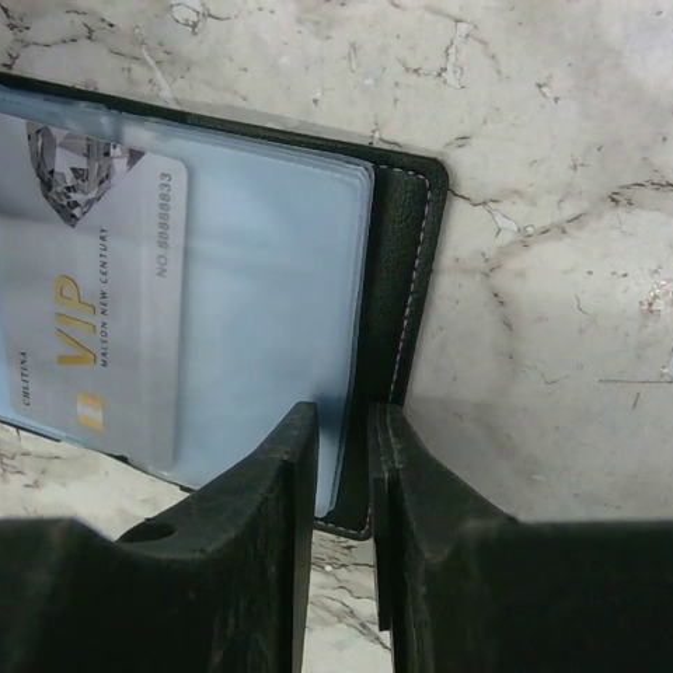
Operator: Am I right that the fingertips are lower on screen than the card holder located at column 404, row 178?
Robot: yes
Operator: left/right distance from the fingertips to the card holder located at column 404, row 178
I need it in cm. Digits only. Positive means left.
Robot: -1.4
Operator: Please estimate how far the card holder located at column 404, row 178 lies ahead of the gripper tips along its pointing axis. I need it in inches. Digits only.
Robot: 1.1
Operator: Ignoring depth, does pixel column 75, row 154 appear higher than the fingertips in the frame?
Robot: yes
